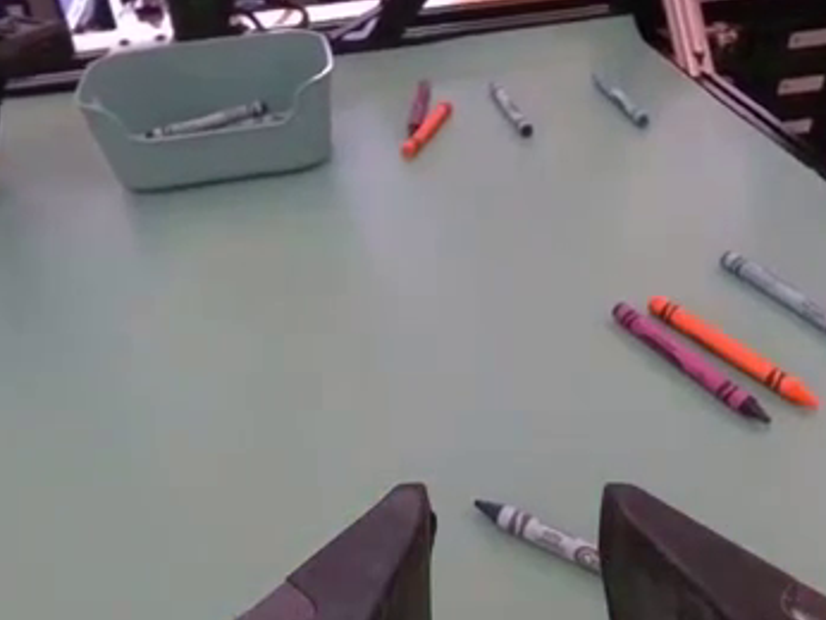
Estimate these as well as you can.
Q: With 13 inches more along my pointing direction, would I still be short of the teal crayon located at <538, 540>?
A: no
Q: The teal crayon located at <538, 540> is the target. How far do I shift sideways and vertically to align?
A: To face the teal crayon located at <538, 540> head-on, the hand should translate 0.9 inches right and 3.5 inches down.
